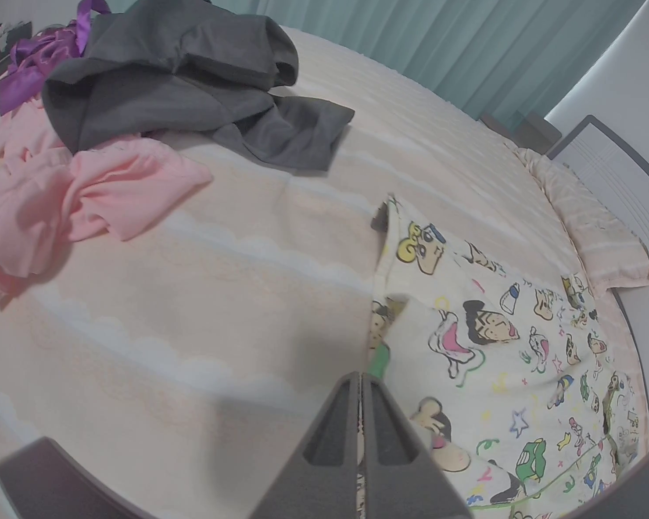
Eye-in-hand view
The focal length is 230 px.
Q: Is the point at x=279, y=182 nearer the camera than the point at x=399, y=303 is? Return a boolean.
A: false
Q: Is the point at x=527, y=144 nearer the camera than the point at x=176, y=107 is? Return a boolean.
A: false
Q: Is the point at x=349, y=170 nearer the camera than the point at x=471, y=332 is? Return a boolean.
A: false
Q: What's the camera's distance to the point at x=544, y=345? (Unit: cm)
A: 16.0 cm
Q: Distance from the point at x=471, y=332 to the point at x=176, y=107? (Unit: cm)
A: 28.4 cm
